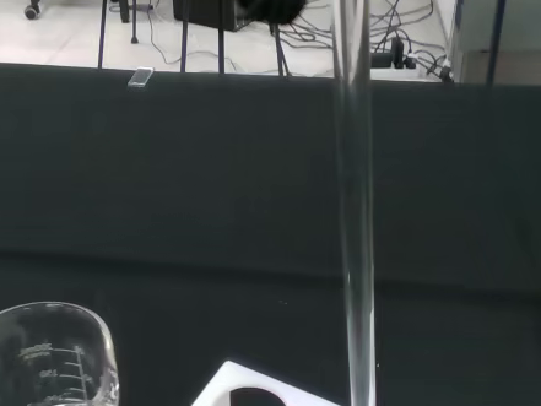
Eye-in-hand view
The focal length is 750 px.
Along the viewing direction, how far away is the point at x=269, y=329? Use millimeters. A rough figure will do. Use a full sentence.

From the lens, the point at x=269, y=329 is about 464 mm away.

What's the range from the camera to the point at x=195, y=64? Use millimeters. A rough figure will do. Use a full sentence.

The depth at the point at x=195, y=64 is 2769 mm.

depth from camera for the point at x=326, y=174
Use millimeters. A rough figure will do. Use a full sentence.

The point at x=326, y=174 sits 616 mm from the camera.

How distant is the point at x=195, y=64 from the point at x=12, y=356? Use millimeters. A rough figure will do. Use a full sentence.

The Euclidean distance from the point at x=12, y=356 to the point at x=195, y=64 measures 2505 mm.

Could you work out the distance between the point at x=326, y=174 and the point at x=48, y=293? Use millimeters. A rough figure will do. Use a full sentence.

The estimated distance from the point at x=48, y=293 to the point at x=326, y=174 is 245 mm.

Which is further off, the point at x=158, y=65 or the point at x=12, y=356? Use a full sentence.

Of the two, the point at x=158, y=65 and the point at x=12, y=356, the farther is the point at x=158, y=65.

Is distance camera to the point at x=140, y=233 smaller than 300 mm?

No

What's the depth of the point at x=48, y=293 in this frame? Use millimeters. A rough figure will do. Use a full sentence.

The depth at the point at x=48, y=293 is 489 mm.

